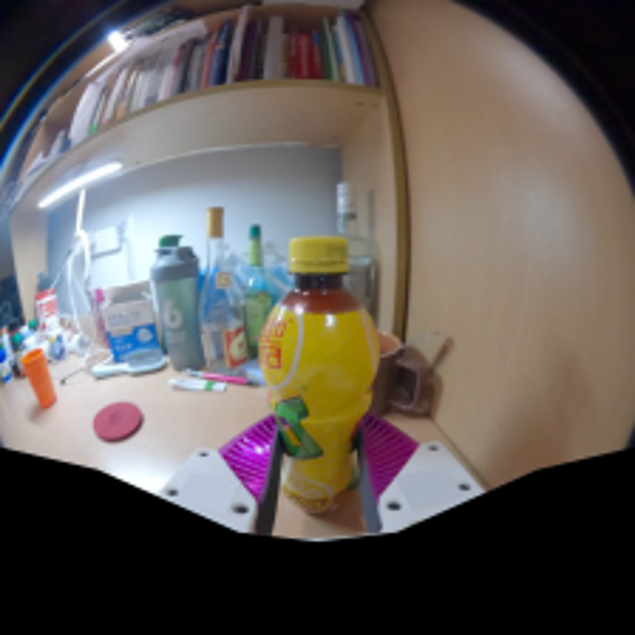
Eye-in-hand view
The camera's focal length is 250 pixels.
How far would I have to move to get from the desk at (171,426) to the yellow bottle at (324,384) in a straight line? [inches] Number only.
10.7
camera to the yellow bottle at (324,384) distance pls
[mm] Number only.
94
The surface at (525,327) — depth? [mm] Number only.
145
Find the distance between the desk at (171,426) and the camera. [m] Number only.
0.251
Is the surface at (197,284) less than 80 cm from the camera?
Yes
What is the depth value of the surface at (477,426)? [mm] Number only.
197
